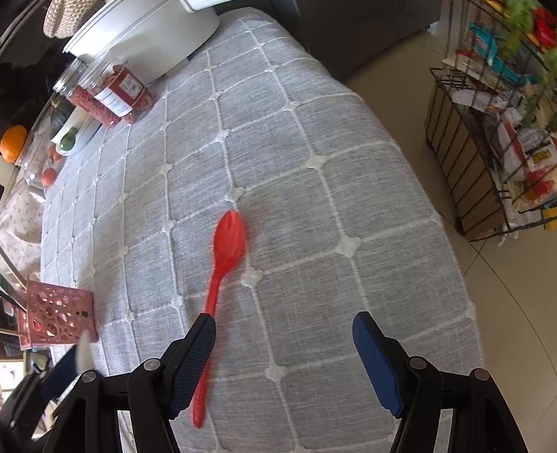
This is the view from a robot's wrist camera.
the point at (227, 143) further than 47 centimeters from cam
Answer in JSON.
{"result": false}
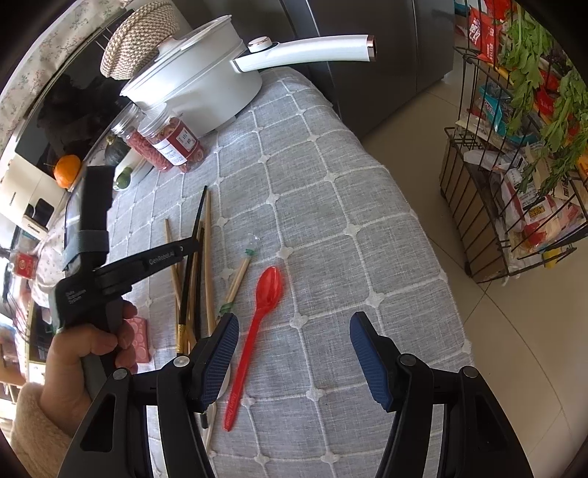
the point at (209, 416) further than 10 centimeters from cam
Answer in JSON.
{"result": true}
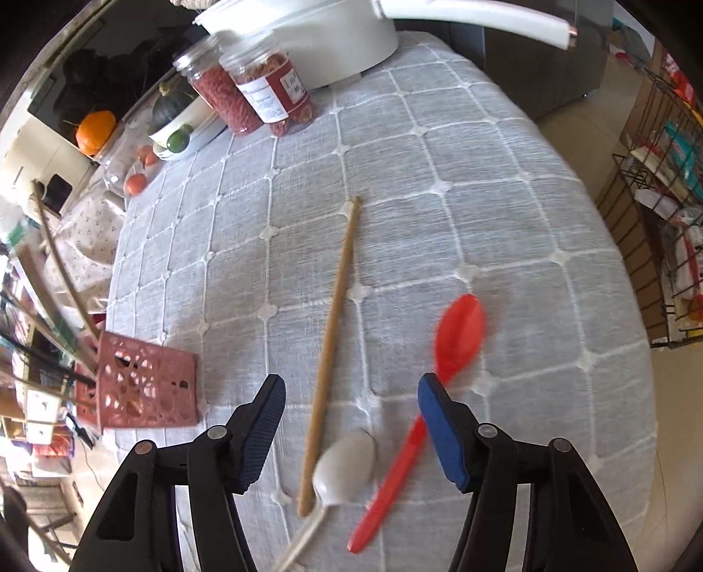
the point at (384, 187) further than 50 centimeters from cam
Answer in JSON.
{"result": false}
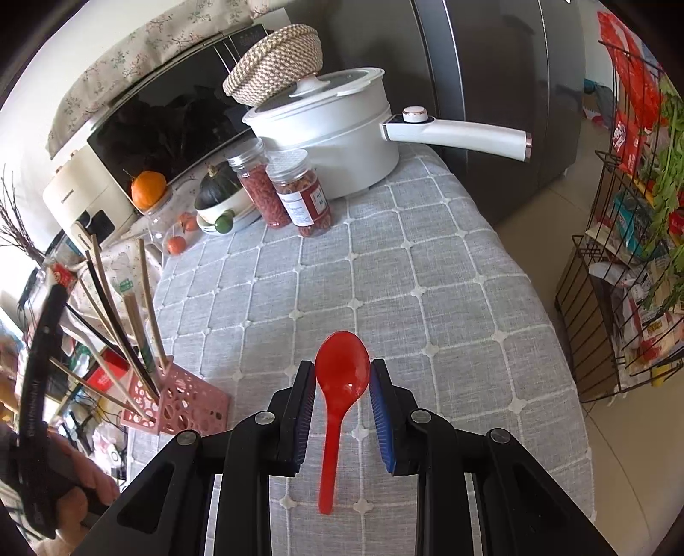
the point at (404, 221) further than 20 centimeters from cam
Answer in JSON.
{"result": true}
